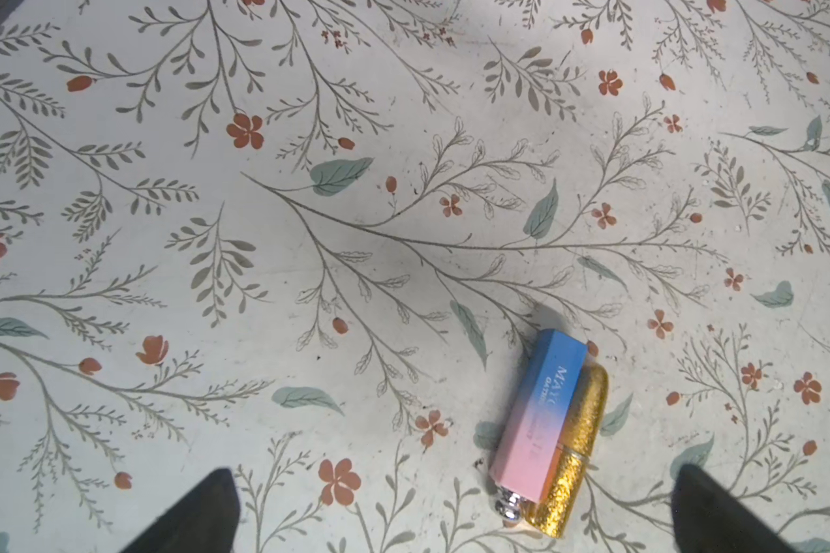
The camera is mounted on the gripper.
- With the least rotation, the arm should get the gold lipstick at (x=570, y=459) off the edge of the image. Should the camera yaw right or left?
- left
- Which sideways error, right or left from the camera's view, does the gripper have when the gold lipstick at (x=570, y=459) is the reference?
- left
